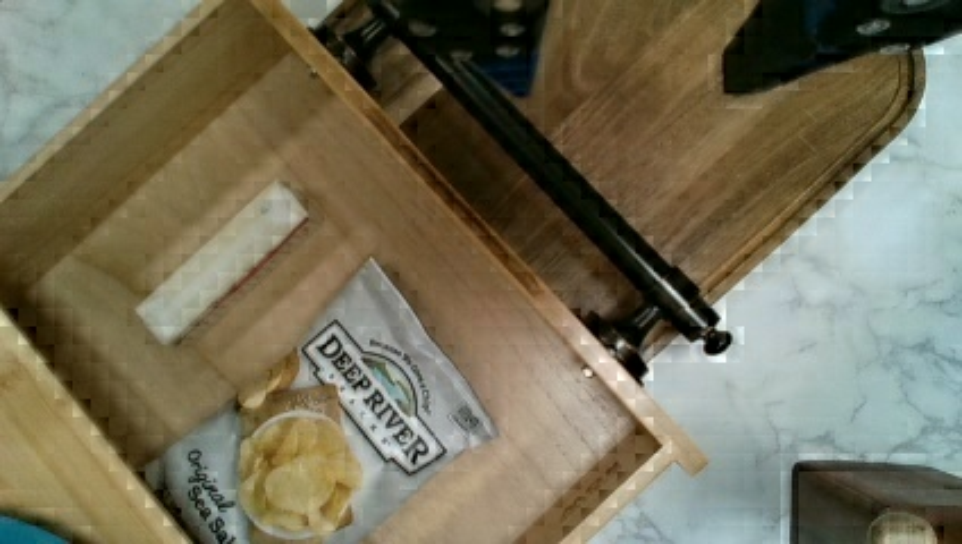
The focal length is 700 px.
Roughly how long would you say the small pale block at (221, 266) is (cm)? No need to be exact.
Approx. 12 centimeters.
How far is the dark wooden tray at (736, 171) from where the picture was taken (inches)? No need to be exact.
Approx. 17 inches.
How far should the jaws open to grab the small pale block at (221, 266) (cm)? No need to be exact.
Approx. 3 centimeters.
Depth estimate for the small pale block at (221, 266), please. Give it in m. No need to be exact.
Approx. 0.42 meters.
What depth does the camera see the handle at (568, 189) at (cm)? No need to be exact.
Approx. 38 centimeters.
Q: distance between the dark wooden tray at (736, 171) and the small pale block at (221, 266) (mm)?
Approx. 322 millimeters.
